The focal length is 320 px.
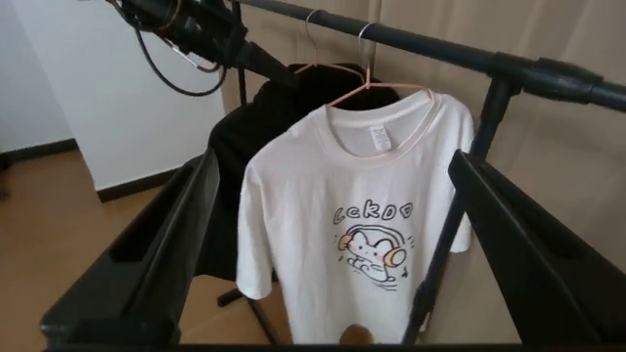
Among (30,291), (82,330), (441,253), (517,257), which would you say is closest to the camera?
(82,330)

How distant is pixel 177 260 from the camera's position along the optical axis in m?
0.102

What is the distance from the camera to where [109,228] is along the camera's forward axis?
63.73 inches

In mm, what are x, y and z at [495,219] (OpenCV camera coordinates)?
(67, 16, 114)

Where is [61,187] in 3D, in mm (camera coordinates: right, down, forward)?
(-1484, 61, 1840)

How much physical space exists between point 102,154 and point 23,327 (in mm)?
849

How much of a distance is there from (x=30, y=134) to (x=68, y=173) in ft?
1.109

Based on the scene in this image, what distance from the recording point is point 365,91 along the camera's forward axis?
0.558m

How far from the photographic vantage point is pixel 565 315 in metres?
0.081

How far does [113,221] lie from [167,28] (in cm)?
158.1

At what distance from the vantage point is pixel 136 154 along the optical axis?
5.813 ft

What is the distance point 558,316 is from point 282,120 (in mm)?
539

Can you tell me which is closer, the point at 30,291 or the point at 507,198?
the point at 507,198

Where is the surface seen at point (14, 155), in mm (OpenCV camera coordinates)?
(-1870, -133, 1949)

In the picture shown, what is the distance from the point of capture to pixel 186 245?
11.1 cm

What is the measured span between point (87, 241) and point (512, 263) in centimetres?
187.9

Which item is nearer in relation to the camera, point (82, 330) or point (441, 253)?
point (82, 330)

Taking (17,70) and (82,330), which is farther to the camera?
(17,70)

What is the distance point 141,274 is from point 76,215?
2008 mm

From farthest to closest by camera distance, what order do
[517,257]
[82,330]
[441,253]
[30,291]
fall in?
1. [30,291]
2. [441,253]
3. [517,257]
4. [82,330]

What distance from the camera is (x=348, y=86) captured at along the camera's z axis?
23.10 inches

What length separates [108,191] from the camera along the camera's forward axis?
1.749 meters

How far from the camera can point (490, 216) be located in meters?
0.117
